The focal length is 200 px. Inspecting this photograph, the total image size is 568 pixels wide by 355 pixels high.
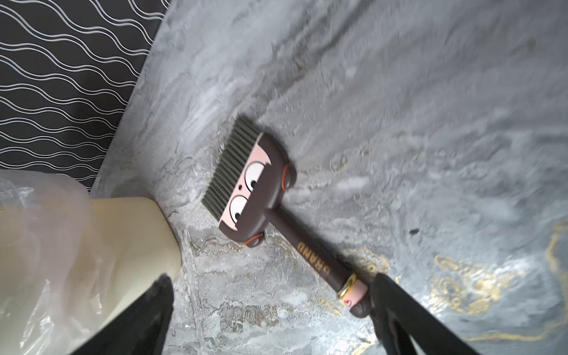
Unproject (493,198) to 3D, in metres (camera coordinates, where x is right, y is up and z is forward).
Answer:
(0.167, -0.015, 0.171)

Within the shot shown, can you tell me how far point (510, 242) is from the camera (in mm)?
167

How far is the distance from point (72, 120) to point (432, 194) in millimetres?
714

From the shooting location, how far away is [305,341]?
0.253 meters

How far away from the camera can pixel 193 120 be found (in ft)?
1.141

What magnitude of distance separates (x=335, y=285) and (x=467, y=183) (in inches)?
5.70

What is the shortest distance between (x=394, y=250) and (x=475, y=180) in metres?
0.087

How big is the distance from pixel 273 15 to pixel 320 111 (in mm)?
144

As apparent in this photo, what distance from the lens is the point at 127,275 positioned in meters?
0.276

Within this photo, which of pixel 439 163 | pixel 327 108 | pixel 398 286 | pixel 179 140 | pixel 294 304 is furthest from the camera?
pixel 179 140

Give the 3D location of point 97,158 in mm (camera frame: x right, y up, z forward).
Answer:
(-546, 53, 564)

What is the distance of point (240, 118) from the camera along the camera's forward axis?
0.938 feet

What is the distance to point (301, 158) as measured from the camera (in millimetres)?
251

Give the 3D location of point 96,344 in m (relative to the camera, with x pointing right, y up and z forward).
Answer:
(-0.052, -0.043, 0.054)

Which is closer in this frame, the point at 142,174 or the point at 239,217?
the point at 239,217

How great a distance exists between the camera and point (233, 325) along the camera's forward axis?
1.018 feet

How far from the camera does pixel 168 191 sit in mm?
387

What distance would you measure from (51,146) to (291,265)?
0.651m

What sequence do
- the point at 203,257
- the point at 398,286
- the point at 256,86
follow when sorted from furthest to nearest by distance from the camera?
1. the point at 203,257
2. the point at 256,86
3. the point at 398,286

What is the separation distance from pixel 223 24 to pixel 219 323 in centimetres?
44.7

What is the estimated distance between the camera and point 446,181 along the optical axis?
0.607 feet

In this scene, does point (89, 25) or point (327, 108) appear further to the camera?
point (89, 25)

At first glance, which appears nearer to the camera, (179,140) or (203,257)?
(203,257)
